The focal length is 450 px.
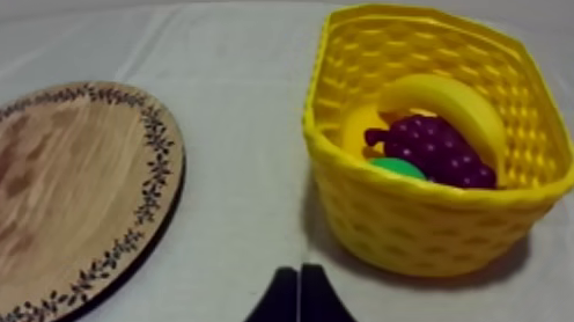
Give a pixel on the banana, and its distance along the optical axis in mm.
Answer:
[448,104], 334 mm

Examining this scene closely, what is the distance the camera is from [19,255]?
30.5 centimetres

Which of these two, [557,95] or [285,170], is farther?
[557,95]

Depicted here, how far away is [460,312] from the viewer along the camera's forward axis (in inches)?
10.79

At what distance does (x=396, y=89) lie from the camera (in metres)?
0.39

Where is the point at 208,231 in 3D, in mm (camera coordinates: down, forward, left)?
(52, 328, 58)

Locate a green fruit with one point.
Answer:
(395, 168)

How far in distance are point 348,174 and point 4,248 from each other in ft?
0.93

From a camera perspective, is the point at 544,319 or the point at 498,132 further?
the point at 498,132

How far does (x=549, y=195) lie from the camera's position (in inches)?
8.53

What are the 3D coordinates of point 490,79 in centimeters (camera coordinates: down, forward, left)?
(-7.6, 37.3, -18.2)

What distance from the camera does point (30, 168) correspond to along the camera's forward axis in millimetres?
377

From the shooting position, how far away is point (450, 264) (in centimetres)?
27.1

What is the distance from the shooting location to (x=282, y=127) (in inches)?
16.27

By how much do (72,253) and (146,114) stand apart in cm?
15.9

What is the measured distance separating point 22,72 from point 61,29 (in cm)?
11.2

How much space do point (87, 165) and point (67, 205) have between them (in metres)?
0.05

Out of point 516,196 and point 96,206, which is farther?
point 96,206

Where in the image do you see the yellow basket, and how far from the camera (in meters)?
(442, 220), 0.235 meters

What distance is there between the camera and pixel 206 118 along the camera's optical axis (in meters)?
0.42
